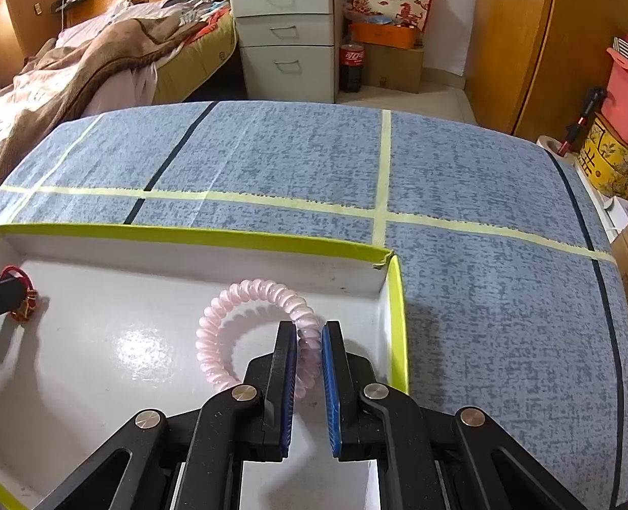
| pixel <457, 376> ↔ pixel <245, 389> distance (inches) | 3.7 |
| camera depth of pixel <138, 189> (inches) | 7.6 |
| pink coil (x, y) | <253, 314> |
